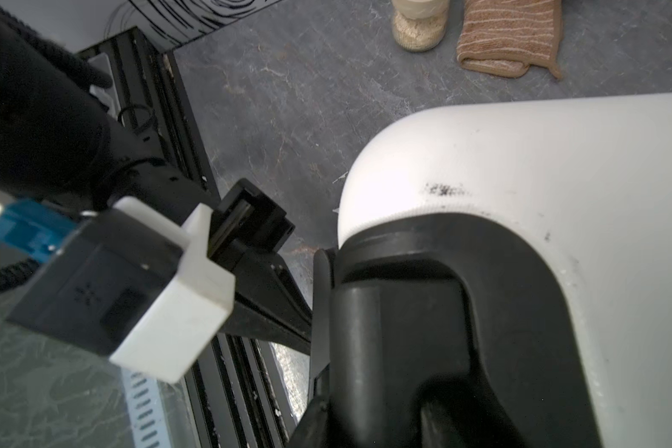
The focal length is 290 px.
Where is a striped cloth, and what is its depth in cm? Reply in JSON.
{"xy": [511, 30], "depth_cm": 40.1}
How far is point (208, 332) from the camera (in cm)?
9.2
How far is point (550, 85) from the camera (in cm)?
39.6
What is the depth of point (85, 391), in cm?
33.6
